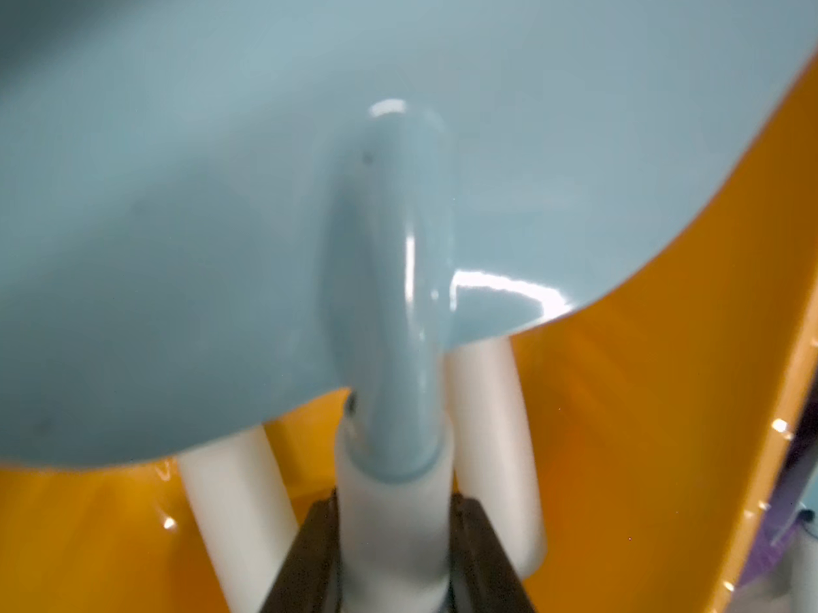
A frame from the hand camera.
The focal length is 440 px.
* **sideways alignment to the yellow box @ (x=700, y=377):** right 6.2 cm
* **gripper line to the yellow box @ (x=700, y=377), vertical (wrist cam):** up 3.2 cm
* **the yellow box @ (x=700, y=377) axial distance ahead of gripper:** 0.7 cm
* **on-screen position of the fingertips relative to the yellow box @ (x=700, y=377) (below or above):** below
